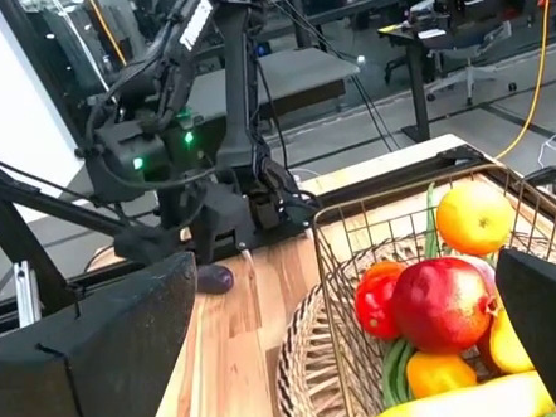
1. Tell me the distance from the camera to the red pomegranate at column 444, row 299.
Roughly 31.9 centimetres.
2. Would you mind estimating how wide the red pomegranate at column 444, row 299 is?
Roughly 8.2 centimetres.
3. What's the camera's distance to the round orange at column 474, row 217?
Roughly 40.2 centimetres.
